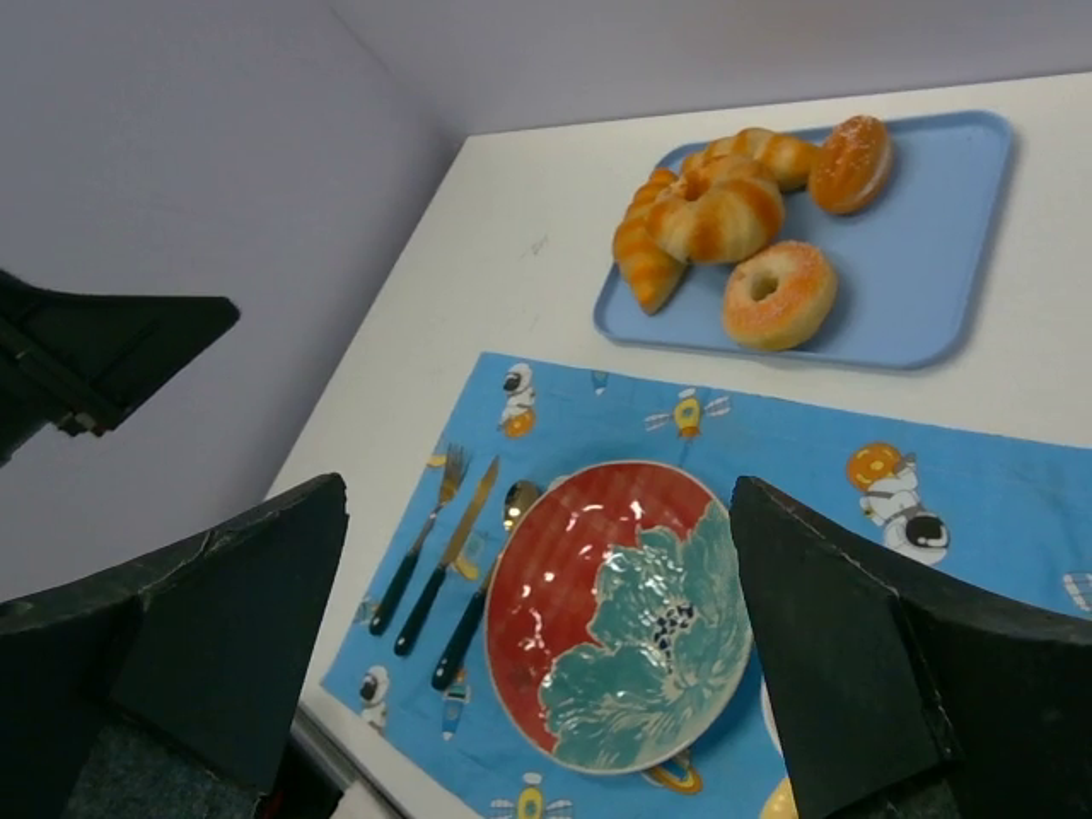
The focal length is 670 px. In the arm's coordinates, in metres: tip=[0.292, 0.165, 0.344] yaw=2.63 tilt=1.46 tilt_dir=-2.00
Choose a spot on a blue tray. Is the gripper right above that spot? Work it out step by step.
Blue tray: pixel (908, 256)
Where the gripper would land: (873, 695)
Error right in the picture ~ 0.092 m
Error up in the picture ~ 0.290 m
Picture right, in the arm's axes = (cos(yaw), sin(yaw)) = (cos(2.63), sin(2.63)) = (-0.872, 0.490)
Picture up, in the arm's axes = (-sin(yaw), cos(yaw)) = (-0.490, -0.872)
Move = error right * picture right + error up * picture up = 0.092 * (-0.872, 0.490) + 0.290 * (-0.490, -0.872) = (-0.222, -0.208) m
Goal = tip + move = (0.292, 0.165) + (-0.222, -0.208) = (0.070, -0.043) m
Length of the move = sqrt((-0.222)**2 + (-0.208)**2) = 0.304 m
Lined up (within 0.02 m)? 0.304 >= 0.02, so no
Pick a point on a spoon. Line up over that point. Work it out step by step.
Spoon: pixel (524, 493)
Where the gripper would land: (873, 695)
Error right in the picture ~ -0.245 m
Error up in the picture ~ 0.181 m
Picture right, in the arm's axes = (cos(yaw), sin(yaw)) = (cos(2.63), sin(2.63)) = (-0.872, 0.490)
Picture up, in the arm's axes = (-sin(yaw), cos(yaw)) = (-0.490, -0.872)
Move = error right * picture right + error up * picture up = -0.245 * (-0.872, 0.490) + 0.181 * (-0.490, -0.872) = (0.125, -0.278) m
Goal = tip + move = (0.292, 0.165) + (0.125, -0.278) = (0.417, -0.113) m
Length of the move = sqrt(0.125**2 + (-0.278)**2) = 0.305 m
Lined up to begin with (within 0.02 m)? 0.305 >= 0.02, so no
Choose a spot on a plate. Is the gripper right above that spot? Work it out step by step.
Plate: pixel (620, 627)
Where the gripper would land: (873, 695)
Error right in the picture ~ -0.158 m
Error up in the picture ~ 0.057 m
Picture right, in the arm's axes = (cos(yaw), sin(yaw)) = (cos(2.63), sin(2.63)) = (-0.872, 0.490)
Picture up, in the arm's axes = (-sin(yaw), cos(yaw)) = (-0.490, -0.872)
Move = error right * picture right + error up * picture up = -0.158 * (-0.872, 0.490) + 0.057 * (-0.490, -0.872) = (0.110, -0.127) m
Goal = tip + move = (0.292, 0.165) + (0.110, -0.127) = (0.402, 0.038) m
Length of the move = sqrt(0.110**2 + (-0.127)**2) = 0.168 m
Lined up (within 0.02 m)? 0.168 >= 0.02, so no
